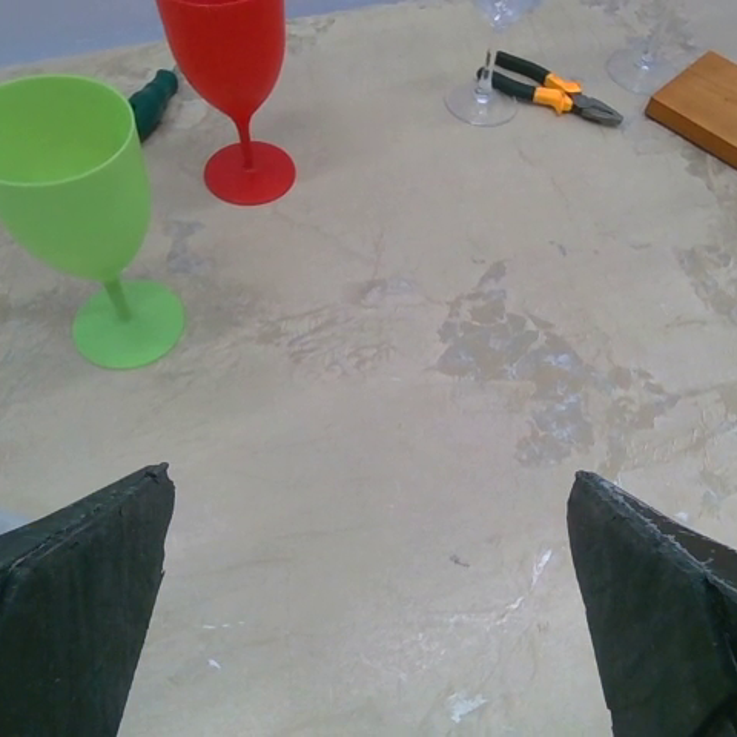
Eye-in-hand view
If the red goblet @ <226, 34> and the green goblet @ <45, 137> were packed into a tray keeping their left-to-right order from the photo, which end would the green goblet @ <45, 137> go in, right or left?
Left
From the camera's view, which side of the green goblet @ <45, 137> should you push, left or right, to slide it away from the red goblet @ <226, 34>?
Right
